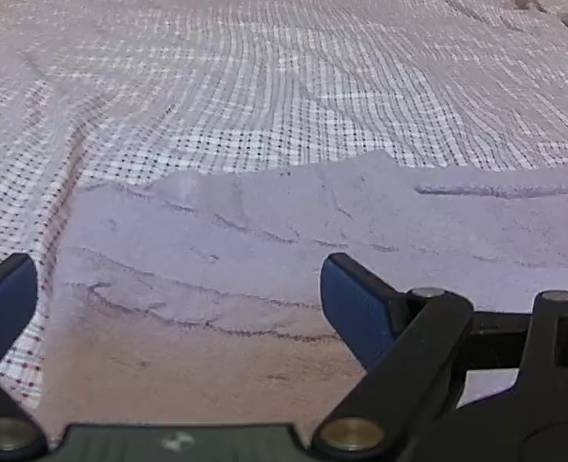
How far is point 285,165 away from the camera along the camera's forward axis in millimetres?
340

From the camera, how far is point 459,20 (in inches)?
31.98

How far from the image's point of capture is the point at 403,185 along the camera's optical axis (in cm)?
33.7

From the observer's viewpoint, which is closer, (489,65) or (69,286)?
(69,286)

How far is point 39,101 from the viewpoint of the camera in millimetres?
413

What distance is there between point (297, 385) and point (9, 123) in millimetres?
283

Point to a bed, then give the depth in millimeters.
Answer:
(170, 73), 496 millimeters

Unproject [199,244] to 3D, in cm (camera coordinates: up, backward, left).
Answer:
(-0.6, -26.4, 3.8)

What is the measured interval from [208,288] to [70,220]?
8.0 centimetres

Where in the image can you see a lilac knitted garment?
[371, 250]

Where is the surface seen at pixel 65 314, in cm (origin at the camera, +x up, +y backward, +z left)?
(-3.5, -22.1, 8.4)

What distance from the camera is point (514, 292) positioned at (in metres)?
0.26

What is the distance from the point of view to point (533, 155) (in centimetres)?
39.9

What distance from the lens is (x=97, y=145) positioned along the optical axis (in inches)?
14.14

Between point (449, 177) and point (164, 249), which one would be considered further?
point (449, 177)

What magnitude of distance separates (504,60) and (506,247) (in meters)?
0.42

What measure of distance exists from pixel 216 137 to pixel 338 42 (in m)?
0.30

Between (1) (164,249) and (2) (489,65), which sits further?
(2) (489,65)

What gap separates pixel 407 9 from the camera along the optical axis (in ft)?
2.81
